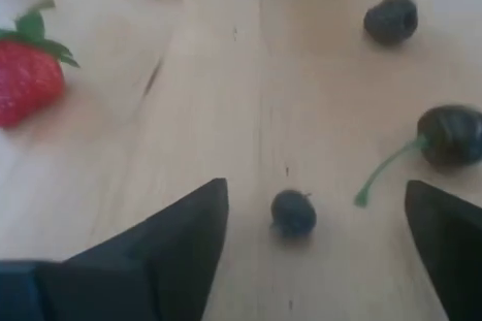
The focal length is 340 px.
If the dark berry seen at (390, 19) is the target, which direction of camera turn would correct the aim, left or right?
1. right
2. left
1
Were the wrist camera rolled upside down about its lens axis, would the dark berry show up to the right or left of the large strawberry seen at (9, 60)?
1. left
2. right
1
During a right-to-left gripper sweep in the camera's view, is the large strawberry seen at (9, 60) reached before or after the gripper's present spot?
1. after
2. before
1
